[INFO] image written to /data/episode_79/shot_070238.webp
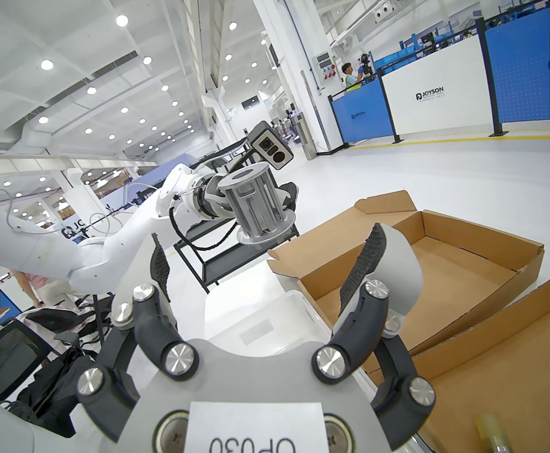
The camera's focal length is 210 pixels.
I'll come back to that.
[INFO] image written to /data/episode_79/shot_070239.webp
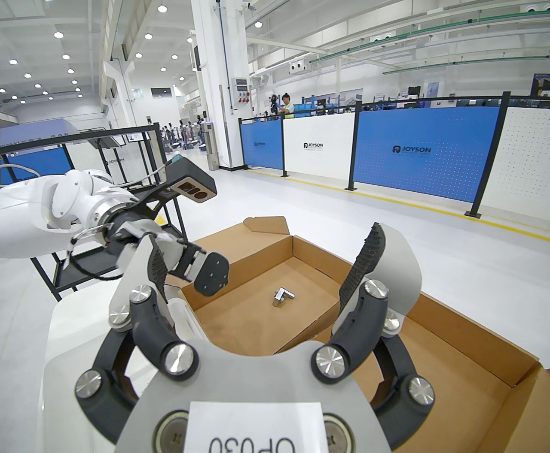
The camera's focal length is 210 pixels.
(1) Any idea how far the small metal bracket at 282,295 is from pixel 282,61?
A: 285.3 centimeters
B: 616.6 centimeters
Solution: B: 616.6 centimeters
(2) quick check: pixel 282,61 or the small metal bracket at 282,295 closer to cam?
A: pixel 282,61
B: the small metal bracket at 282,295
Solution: B: the small metal bracket at 282,295
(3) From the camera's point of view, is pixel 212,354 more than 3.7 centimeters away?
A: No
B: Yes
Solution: B: Yes
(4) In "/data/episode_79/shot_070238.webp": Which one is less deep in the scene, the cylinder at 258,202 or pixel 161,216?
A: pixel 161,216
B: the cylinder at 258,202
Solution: B: the cylinder at 258,202
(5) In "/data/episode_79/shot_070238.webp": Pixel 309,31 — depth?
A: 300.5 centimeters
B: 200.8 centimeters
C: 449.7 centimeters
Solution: A: 300.5 centimeters
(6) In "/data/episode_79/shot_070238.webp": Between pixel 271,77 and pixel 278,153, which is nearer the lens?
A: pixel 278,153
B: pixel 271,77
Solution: A: pixel 278,153
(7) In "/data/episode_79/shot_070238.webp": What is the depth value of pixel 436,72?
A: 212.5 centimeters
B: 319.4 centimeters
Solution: A: 212.5 centimeters
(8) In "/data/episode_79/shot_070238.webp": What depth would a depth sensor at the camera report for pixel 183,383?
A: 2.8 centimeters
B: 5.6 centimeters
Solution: B: 5.6 centimeters
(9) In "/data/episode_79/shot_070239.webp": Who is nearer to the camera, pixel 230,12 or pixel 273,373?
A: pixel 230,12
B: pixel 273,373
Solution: B: pixel 273,373
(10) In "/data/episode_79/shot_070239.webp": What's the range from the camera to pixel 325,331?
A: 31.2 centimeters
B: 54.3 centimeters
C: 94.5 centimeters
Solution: A: 31.2 centimeters
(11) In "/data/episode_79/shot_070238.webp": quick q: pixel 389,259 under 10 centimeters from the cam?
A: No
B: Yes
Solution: B: Yes
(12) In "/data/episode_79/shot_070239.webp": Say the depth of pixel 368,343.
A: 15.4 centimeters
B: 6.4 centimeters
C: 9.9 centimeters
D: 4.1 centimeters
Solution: B: 6.4 centimeters
